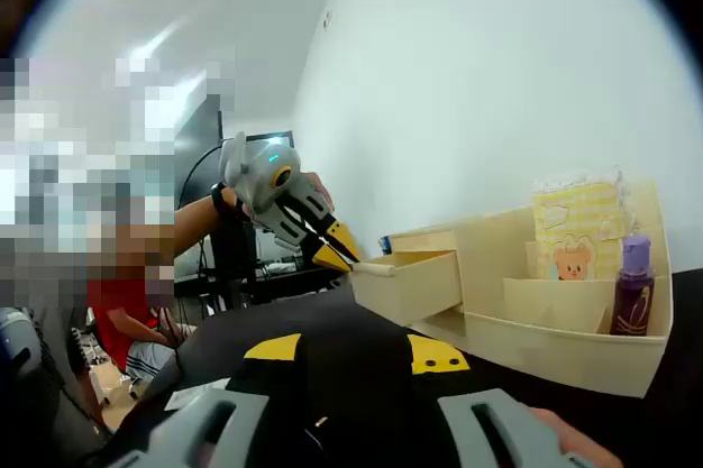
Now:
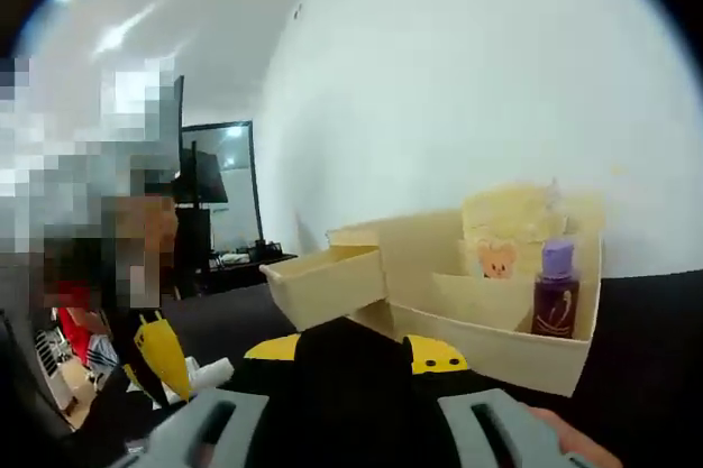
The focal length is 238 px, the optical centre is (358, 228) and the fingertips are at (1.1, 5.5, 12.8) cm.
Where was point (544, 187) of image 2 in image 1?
[614, 180]
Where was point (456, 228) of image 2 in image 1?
[522, 230]
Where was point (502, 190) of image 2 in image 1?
[574, 185]
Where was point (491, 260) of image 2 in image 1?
[566, 262]
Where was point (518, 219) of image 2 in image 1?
[592, 215]
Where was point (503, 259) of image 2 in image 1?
[578, 260]
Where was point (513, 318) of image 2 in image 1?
[592, 319]
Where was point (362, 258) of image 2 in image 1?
[438, 260]
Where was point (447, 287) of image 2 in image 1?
[521, 292]
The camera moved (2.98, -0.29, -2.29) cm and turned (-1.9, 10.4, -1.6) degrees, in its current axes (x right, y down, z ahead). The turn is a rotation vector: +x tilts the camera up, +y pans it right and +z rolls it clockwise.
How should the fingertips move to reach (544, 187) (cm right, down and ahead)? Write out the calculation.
Same point in image 1: (614, 180)
Lens distortion: too large to triangulate
Depth ≈ 17.7 cm
Right of the camera ≈ 18.0 cm
Down from the camera ≈ -3.9 cm
From the fingertips = (right, down, depth) - fingertips = (18.0, -3.9, 17.7) - (1.1, 5.5, 12.8) = (16.9, -9.4, 4.9) cm
Between the fingers? no
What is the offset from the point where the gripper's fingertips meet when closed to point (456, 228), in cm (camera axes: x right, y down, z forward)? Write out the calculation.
Same point in image 1: (522, 230)
Lens distortion: too large to triangulate
Depth ≈ 31.2 cm
Right of the camera ≈ 13.6 cm
Down from the camera ≈ 0.0 cm
From the fingertips = (right, down, depth) - fingertips = (13.6, 0.0, 31.2) - (1.1, 5.5, 12.8) = (12.5, -5.5, 18.4) cm
Between the fingers? no
